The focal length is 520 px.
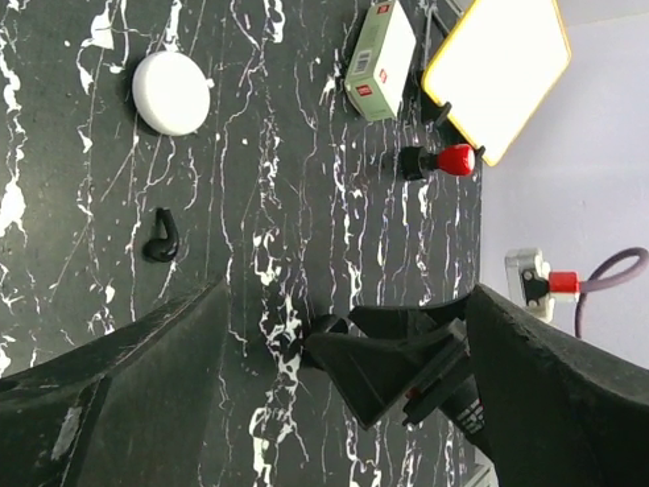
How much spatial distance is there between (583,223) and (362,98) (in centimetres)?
49.2

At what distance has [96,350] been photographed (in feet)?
0.309

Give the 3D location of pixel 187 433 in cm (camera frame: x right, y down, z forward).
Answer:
(-3.0, 4.2, 11.7)

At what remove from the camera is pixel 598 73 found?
31.17 inches

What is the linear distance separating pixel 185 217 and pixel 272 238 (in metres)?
0.087

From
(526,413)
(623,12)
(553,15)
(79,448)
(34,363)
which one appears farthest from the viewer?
(623,12)

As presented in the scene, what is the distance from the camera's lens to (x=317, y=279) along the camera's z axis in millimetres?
456

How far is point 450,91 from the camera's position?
24.14 inches

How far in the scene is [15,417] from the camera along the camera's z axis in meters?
0.059

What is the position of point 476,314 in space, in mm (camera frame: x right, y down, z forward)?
(40, 19, 134)

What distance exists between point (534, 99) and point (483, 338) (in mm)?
739

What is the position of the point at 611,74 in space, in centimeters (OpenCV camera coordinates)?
(45.5, -26.8, 78.2)

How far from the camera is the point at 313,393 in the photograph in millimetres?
456

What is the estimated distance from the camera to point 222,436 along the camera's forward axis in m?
0.366

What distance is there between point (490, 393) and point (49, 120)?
0.807 feet

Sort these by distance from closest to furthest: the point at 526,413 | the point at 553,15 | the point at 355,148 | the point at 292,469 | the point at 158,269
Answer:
the point at 526,413
the point at 158,269
the point at 292,469
the point at 355,148
the point at 553,15

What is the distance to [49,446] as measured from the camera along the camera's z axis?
6.5 centimetres

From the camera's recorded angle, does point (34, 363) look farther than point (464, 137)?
No

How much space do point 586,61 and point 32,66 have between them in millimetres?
818

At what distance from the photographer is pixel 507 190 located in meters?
0.853

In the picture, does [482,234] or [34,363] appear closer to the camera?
[34,363]

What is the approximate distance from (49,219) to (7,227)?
0.020 m

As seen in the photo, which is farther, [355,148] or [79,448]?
[355,148]
